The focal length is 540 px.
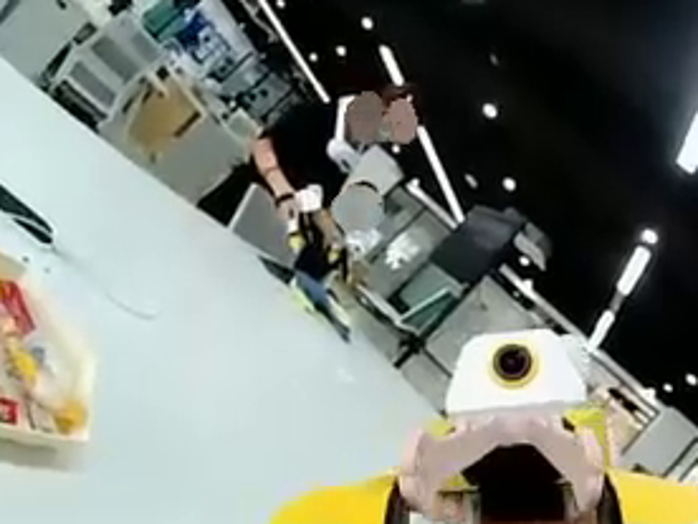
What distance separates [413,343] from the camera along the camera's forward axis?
221.0cm

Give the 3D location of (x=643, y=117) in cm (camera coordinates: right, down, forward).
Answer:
(185.9, -93.3, 296.4)

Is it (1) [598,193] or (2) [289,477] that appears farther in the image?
(1) [598,193]

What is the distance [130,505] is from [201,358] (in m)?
0.367

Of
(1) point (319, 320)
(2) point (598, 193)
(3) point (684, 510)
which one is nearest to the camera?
(3) point (684, 510)

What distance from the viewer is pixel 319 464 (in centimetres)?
74.9

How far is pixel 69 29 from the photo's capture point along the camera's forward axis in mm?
2387

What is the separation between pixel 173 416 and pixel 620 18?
2.973 m

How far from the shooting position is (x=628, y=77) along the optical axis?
2.802 m

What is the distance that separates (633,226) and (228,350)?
406.1cm

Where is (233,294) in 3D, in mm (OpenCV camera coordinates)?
(-250, 71, 1135)

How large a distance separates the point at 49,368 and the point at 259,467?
0.964 feet

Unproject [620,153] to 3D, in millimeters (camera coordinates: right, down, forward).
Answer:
(1929, -784, 3425)

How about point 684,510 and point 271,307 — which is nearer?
point 684,510

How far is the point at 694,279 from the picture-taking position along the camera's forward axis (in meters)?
3.745

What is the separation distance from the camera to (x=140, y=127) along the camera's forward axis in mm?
4193

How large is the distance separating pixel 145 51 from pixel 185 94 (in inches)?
63.48

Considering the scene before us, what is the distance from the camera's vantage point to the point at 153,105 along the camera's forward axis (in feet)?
13.858

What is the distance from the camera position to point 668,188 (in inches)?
127.21

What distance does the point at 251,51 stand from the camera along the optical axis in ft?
17.472

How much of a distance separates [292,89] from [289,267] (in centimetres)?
415.8

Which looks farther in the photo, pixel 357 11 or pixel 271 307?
pixel 357 11

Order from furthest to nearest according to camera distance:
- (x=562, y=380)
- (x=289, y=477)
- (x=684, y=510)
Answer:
(x=289, y=477), (x=562, y=380), (x=684, y=510)
